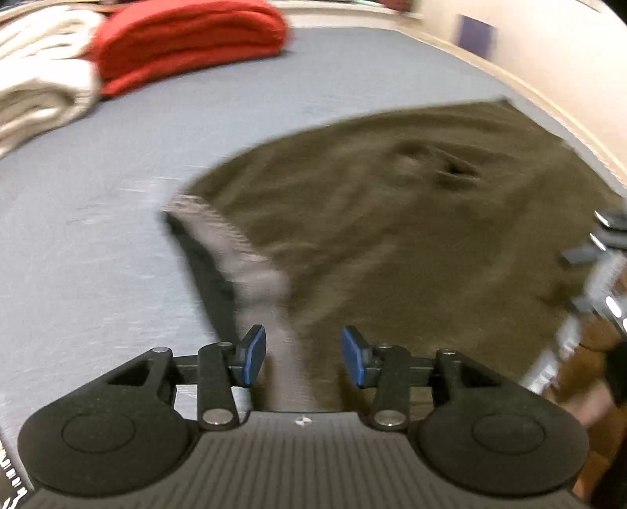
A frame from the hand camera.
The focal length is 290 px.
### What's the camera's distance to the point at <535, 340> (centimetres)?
21.1

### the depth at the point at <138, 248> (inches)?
11.9

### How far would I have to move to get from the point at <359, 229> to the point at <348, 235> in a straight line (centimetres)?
1.4

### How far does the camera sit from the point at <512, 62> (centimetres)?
100.7

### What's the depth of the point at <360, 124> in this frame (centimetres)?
43.6

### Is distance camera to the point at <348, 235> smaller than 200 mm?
no

